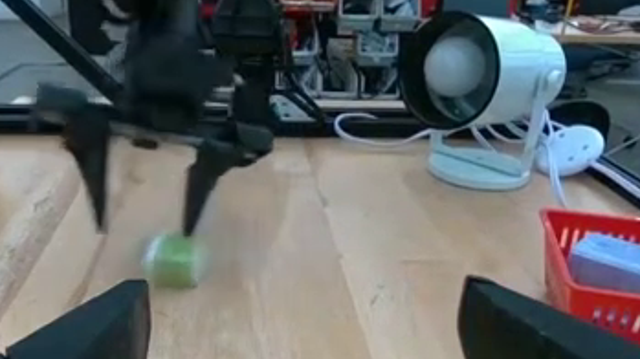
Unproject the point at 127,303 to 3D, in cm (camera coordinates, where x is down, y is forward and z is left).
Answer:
(1.9, 8.8, 3.0)

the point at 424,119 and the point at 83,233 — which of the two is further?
the point at 424,119

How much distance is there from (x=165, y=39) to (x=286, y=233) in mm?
184

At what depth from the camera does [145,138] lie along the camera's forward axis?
1.402 ft

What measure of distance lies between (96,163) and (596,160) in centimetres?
49.2

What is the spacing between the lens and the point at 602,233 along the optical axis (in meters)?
0.429

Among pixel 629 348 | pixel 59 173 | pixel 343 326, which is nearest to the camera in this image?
pixel 629 348

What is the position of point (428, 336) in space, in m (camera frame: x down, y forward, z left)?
(0.098, 0.376, -0.066)

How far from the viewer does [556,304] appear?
0.391 m

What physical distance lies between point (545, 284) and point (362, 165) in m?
0.253

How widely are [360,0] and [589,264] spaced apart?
1.937 metres

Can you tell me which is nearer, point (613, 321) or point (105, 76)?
point (613, 321)

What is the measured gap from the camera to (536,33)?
0.598 metres

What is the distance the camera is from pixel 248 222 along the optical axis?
0.503 m

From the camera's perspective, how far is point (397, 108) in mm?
796

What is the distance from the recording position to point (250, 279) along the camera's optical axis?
420 millimetres

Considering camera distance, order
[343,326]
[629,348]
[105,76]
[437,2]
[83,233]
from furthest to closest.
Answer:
[437,2]
[105,76]
[83,233]
[343,326]
[629,348]

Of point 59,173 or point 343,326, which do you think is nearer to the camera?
point 343,326

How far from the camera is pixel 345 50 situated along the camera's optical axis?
222.6 cm

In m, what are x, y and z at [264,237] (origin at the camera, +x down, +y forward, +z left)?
(0.047, 0.481, 0.046)

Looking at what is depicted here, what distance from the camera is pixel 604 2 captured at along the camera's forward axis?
318.2 cm

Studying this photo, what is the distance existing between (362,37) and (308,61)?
21.0 cm

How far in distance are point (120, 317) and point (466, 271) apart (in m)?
0.396
